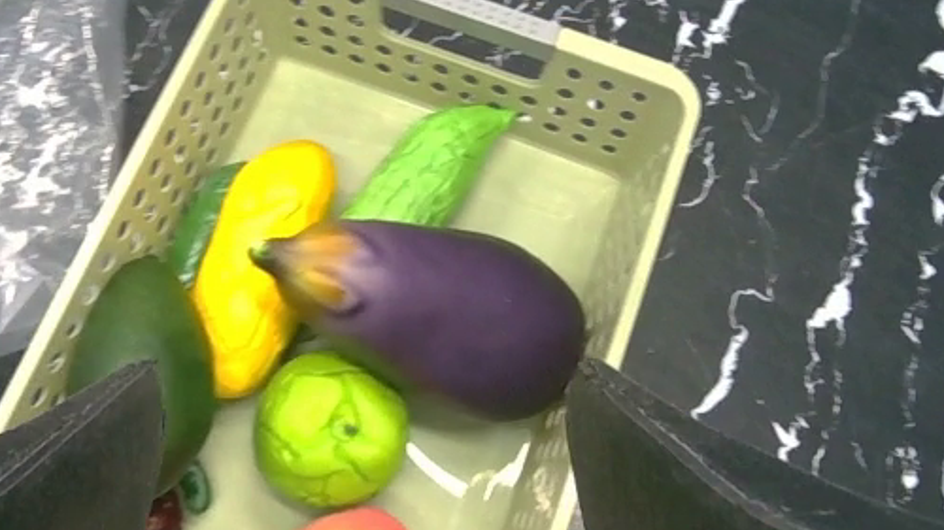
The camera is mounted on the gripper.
Query: If this photo were flipped upside down, would the bumpy green cucumber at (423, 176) appear below the wrinkled green round fruit at (329, 419)?
Result: Yes.
Query: If you convert top-origin pixel y to y-up coordinates using y' = height - y, which has the smaller y', the bumpy green cucumber or the wrinkled green round fruit at (329, 419)?
Result: The wrinkled green round fruit.
